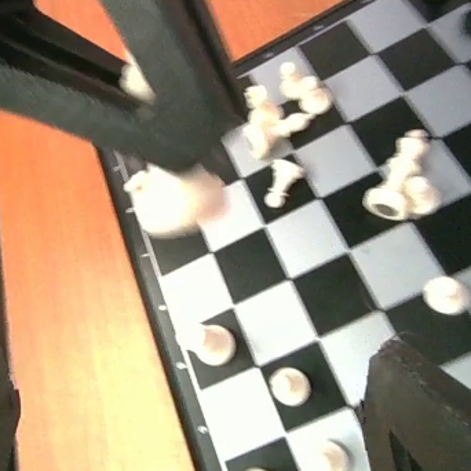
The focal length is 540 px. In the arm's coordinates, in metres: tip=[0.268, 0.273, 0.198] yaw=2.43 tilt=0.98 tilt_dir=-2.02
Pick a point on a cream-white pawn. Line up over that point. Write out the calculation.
Cream-white pawn: pixel (170, 201)
Where the gripper would land: (326, 427)
Error right in the image ≈ -0.003 m
Error up in the image ≈ 0.032 m
Image right, in the arm's axes = (cos(yaw), sin(yaw)) = (cos(2.43), sin(2.43)) = (-0.757, 0.653)
Image up, in the arm's axes = (-sin(yaw), cos(yaw)) = (-0.653, -0.757)
Move = error right × image right + error up × image up = -0.003 × (-0.757, 0.653) + 0.032 × (-0.653, -0.757) = (-0.019, -0.026) m
Target = tip + move = (0.268, 0.273) + (-0.019, -0.026) = (0.249, 0.247) m
Length of the move = √((-0.019)² + (-0.026)²) = 0.032 m
Already lined up (within 0.02 m)? 0.032 ≥ 0.02, so no
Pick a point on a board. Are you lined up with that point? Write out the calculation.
Board: pixel (313, 280)
Where the gripper would land: (326, 427)
Error right in the image ≈ 0.000 m
Error up in the image ≈ 0.066 m
Image right, in the arm's axes = (cos(yaw), sin(yaw)) = (cos(2.43), sin(2.43)) = (-0.757, 0.653)
Image up, in the arm's axes = (-sin(yaw), cos(yaw)) = (-0.653, -0.757)
Move = error right × image right + error up × image up = 0.000 × (-0.757, 0.653) + 0.066 × (-0.653, -0.757) = (-0.043, -0.050) m
Target = tip + move = (0.268, 0.273) + (-0.043, -0.050) = (0.225, 0.223) m
Length of the move = √((-0.043)² + (-0.050)²) = 0.066 m
Lined up (within 0.02 m)? 0.066 ≥ 0.02, so no
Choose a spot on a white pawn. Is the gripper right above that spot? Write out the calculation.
White pawn: pixel (285, 172)
Where the gripper would land: (326, 427)
Error right in the image ≈ -0.006 m
Error up in the image ≈ 0.119 m
Image right, in the arm's axes = (cos(yaw), sin(yaw)) = (cos(2.43), sin(2.43)) = (-0.757, 0.653)
Image up, in the arm's axes = (-sin(yaw), cos(yaw)) = (-0.653, -0.757)
Move = error right × image right + error up × image up = -0.006 × (-0.757, 0.653) + 0.119 × (-0.653, -0.757) = (-0.073, -0.094) m
Target = tip + move = (0.268, 0.273) + (-0.073, -0.094) = (0.195, 0.179) m
Length of the move = √((-0.073)² + (-0.094)²) = 0.119 m
Lined up (within 0.02 m)? 0.119 ≥ 0.02, so no
